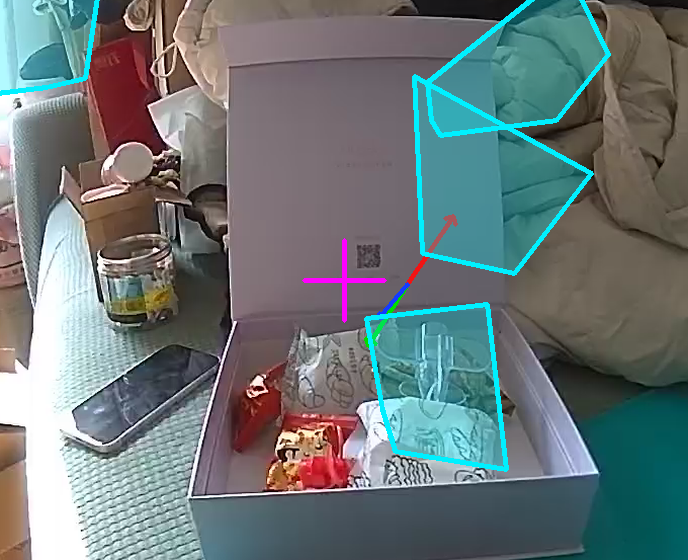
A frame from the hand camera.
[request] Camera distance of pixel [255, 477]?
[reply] It's 39.8 centimetres away.
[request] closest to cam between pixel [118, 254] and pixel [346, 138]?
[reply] Closer: pixel [346, 138]
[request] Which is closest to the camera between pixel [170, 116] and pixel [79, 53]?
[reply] Should be pixel [170, 116].
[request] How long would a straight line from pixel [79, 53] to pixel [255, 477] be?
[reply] Approximately 96.4 centimetres.
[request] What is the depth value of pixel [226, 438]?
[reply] The camera is 40.7 centimetres from pixel [226, 438].
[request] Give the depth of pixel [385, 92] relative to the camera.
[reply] Looks like 52.3 centimetres.
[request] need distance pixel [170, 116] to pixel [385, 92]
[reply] They're about 31.8 centimetres apart.
